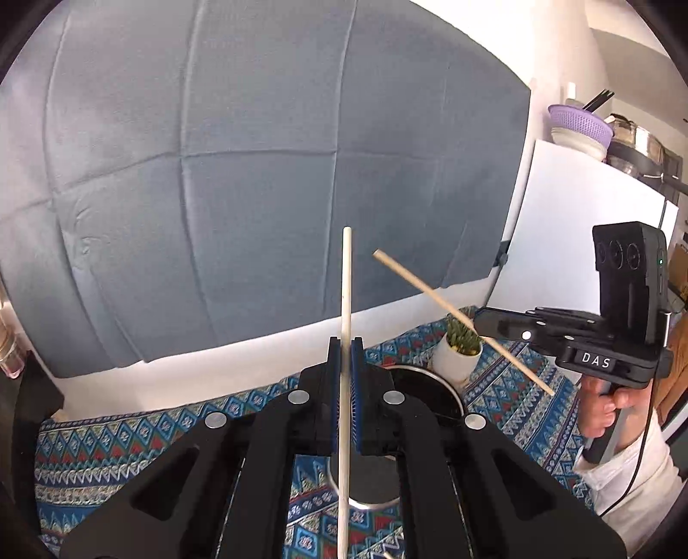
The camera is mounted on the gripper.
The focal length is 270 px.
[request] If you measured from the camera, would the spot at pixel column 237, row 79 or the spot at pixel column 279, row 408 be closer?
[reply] The spot at pixel column 279, row 408 is nearer the lens.
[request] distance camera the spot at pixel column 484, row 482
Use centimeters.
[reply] The spot at pixel column 484, row 482 sits about 4.1cm away.
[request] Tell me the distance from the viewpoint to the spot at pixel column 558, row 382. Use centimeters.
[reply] 39.8cm or so.
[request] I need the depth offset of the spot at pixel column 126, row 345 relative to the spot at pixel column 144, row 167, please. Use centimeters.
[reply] About 8.7cm further away.
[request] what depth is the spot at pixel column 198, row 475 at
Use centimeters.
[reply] Close to 4.4cm.
